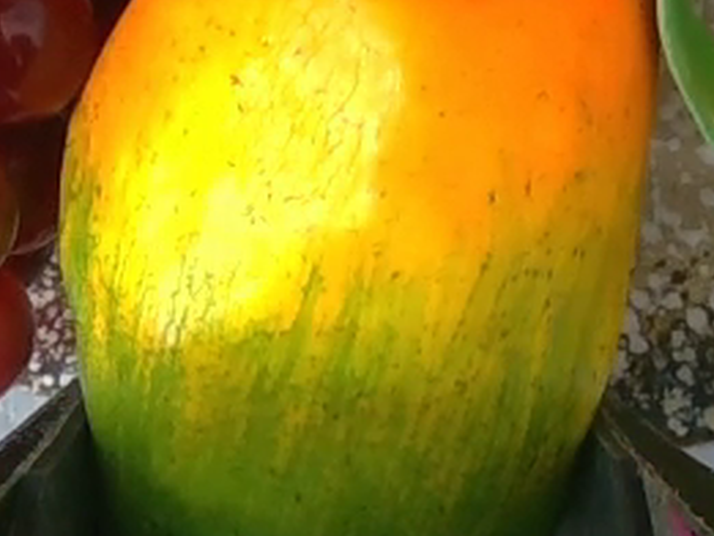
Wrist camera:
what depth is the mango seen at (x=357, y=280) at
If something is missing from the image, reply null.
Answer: 9.8 centimetres
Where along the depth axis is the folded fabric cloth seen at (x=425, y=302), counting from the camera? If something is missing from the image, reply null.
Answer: null
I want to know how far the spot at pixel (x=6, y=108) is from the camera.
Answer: 11.0 centimetres
